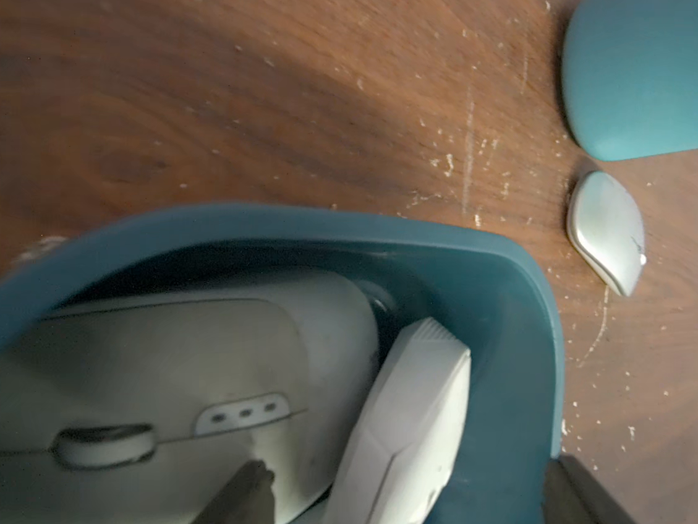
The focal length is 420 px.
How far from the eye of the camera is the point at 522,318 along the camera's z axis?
0.440 feet

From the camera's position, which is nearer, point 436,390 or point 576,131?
point 436,390

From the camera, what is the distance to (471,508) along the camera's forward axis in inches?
6.38

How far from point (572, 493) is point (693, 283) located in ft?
1.65

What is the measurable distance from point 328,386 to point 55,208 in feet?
0.26

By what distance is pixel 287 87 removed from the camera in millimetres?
142

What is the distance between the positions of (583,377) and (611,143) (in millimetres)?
156

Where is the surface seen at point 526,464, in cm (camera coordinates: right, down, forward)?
(6.4, 6.8, 14.5)

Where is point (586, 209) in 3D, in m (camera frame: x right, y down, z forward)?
(0.150, -0.031, 0.244)

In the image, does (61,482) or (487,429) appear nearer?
(61,482)

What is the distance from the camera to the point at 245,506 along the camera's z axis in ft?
0.29

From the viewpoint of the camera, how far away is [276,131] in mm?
141

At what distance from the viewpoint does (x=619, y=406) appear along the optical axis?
0.33 meters

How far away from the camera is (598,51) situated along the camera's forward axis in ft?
0.68

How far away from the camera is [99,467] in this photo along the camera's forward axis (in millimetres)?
96

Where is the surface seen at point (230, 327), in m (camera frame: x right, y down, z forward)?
(-0.027, 0.014, 0.103)

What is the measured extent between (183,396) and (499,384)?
0.352 ft

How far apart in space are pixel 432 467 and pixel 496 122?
0.16 meters

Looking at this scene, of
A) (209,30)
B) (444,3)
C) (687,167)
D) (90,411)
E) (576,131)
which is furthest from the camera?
(687,167)

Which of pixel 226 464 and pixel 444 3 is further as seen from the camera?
pixel 444 3

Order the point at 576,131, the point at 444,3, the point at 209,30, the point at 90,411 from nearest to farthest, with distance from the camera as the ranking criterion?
the point at 90,411, the point at 209,30, the point at 444,3, the point at 576,131

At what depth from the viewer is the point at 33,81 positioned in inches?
4.23

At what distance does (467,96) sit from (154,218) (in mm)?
168
